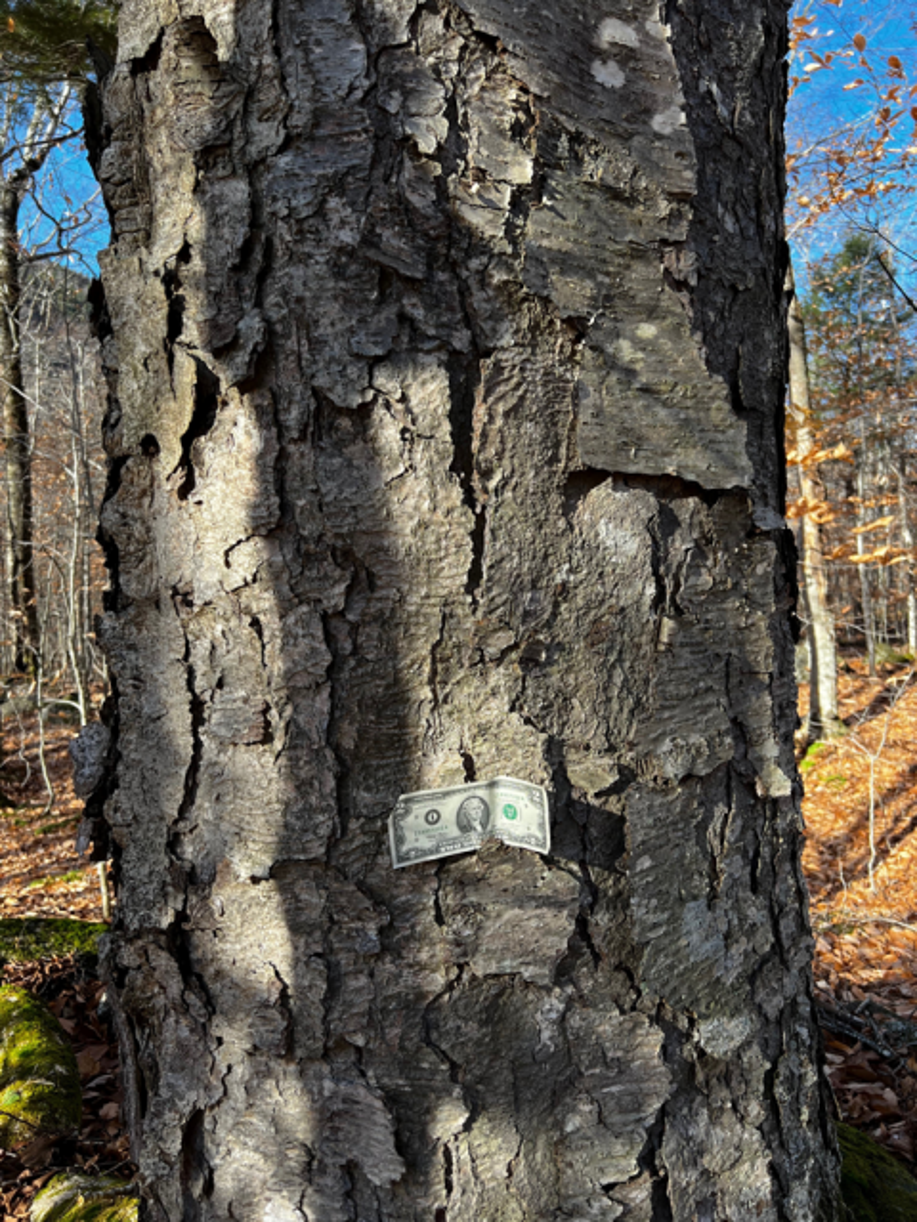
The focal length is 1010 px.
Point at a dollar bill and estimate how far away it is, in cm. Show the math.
Pixel: (469, 820)
Opposite edges: (390, 831), (547, 808)
Size in the image = sqrt((547 - 390)^2 + (831 - 808)^2) = 159 px
Real size ≈ 15.2 cm
Distance from the camera = focal length * real size / size in the image = 1010 * 15.2 / 159 = 96.6 cm
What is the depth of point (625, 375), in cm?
99.8
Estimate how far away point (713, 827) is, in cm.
106.6
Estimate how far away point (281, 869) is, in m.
0.991
